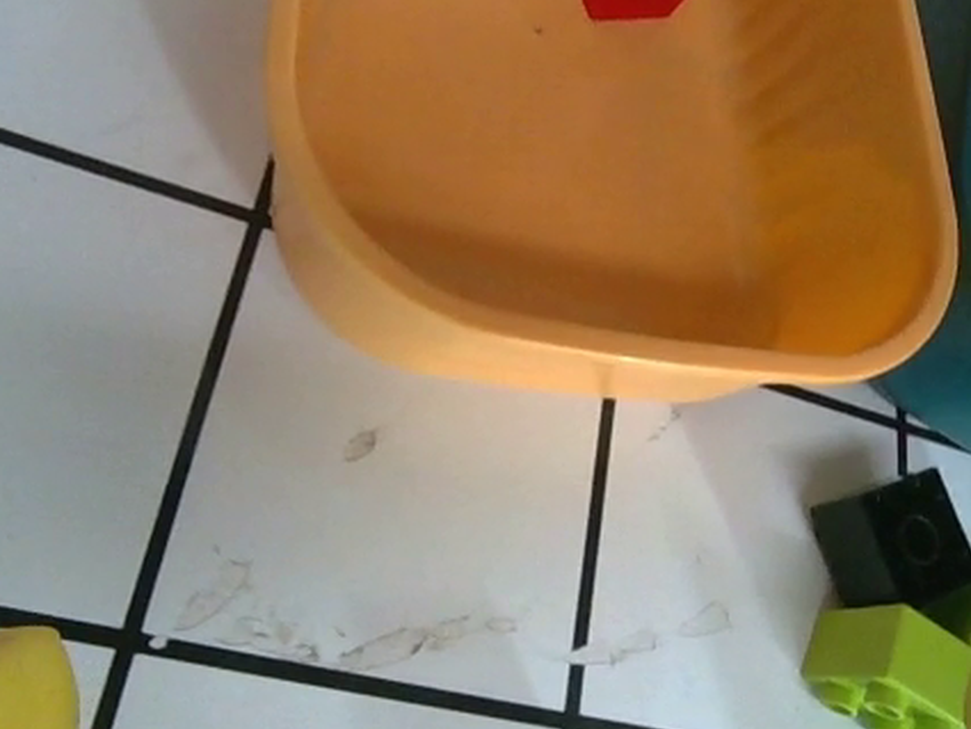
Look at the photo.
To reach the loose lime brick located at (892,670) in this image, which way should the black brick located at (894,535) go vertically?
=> down
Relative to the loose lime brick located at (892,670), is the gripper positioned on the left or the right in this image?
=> left
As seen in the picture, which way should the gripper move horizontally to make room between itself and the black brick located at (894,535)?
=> left
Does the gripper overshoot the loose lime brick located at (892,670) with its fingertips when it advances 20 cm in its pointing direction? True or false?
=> true
